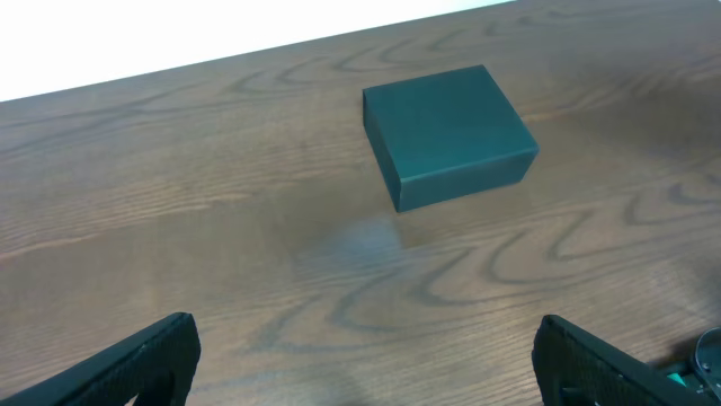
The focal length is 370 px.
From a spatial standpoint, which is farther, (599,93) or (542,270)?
(599,93)

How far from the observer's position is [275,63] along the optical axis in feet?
2.350

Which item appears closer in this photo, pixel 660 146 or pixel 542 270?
pixel 542 270

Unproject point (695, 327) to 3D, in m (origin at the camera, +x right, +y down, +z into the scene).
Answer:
(0.412, 0.154, 0.450)

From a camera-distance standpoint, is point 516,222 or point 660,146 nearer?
point 516,222

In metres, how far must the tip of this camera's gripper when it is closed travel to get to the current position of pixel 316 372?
0.376

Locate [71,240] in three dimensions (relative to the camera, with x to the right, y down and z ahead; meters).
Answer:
(-0.420, 0.054, 0.521)

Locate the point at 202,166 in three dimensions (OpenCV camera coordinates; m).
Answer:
(-0.259, -0.060, 0.587)

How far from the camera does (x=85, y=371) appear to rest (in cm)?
6.3

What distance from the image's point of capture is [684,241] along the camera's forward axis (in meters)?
0.509

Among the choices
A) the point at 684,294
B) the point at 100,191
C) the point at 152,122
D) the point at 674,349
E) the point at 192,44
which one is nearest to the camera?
the point at 674,349

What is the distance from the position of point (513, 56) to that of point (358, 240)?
0.500 metres

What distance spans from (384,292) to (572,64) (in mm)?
589

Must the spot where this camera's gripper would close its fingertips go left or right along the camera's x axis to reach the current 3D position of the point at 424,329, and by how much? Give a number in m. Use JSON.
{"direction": "right", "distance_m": 0.076}

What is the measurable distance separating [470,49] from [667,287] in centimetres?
52.6

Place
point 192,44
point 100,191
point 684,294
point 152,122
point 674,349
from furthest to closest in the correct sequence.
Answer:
1. point 192,44
2. point 152,122
3. point 100,191
4. point 684,294
5. point 674,349

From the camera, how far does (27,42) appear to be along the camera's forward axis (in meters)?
0.622

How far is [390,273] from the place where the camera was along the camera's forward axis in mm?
490

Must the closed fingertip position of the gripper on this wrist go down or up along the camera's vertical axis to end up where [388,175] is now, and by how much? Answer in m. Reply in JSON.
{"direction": "up", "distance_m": 0.075}

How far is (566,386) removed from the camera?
3.22 inches

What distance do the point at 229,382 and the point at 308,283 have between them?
0.146 m

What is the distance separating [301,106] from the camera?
25.76 inches

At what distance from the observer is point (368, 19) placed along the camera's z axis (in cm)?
77.0

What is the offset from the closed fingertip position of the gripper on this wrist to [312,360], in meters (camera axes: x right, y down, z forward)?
(-0.059, 0.153, 0.340)

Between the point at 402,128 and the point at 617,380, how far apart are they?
1.539ft

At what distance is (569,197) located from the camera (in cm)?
54.9

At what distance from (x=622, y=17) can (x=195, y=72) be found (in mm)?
901
